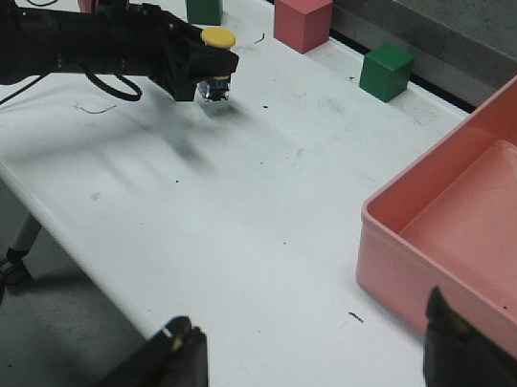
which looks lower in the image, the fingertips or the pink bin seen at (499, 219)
the fingertips
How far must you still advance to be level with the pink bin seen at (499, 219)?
37.6 centimeters
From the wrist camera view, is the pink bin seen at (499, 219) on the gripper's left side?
nope
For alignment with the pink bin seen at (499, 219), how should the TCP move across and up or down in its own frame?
right 20.3 centimeters and down 10.7 centimeters
